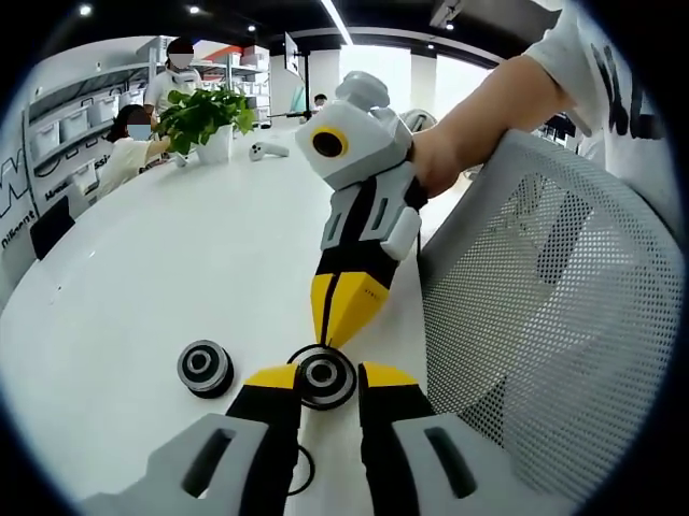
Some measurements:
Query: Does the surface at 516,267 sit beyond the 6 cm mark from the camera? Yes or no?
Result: yes
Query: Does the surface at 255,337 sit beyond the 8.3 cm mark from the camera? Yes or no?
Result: yes
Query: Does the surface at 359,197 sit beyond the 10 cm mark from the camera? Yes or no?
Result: yes
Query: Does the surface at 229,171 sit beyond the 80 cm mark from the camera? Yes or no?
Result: no
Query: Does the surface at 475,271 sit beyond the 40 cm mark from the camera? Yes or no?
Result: no
